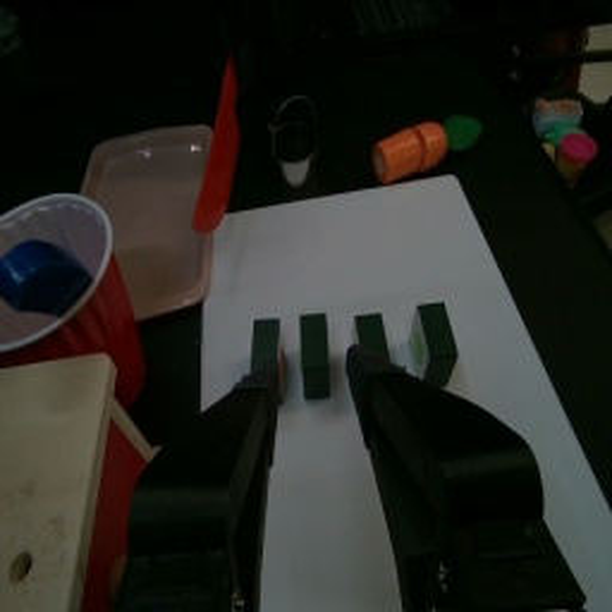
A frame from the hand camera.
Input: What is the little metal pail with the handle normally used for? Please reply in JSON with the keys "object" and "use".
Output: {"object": "small metal pail", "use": "holding or carrying small things"}
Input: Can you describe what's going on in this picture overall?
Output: A dark two-fingered gripper reaches over a white board on a dark table, where four green blocks stand in a row. Around the board are a pinkish tray, a red cup, a small metal pail and an orange carrot-like toy. The scene is rather dimly lit.
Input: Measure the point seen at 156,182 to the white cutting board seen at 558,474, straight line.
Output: 405mm.
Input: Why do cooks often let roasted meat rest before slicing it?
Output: Resting helps the meat hold on to its juices when it is cut.
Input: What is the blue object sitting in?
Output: The blue object is inside the red cup with the white interior.
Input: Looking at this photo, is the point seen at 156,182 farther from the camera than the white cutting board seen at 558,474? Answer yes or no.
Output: Yes.
